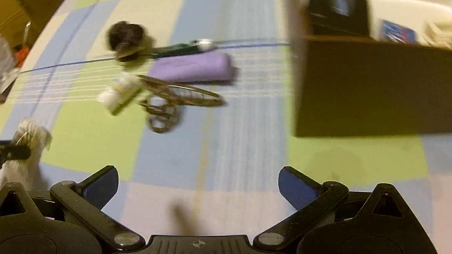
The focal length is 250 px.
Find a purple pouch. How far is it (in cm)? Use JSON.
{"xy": [209, 66], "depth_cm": 25.6}
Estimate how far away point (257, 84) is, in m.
0.256
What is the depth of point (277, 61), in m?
0.267
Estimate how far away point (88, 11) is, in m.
0.454
